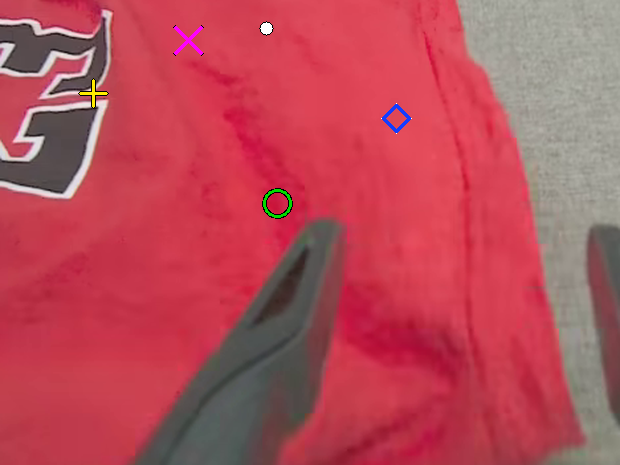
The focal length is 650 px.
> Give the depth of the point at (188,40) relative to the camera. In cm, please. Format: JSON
{"result_cm": 24.4}
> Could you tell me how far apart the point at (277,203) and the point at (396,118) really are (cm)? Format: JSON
{"result_cm": 4.3}
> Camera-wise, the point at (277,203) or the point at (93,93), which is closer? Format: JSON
{"result": "point at (277,203)"}
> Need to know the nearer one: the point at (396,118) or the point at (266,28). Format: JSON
{"result": "point at (396,118)"}
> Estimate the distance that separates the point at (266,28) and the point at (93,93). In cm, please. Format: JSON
{"result_cm": 6.1}
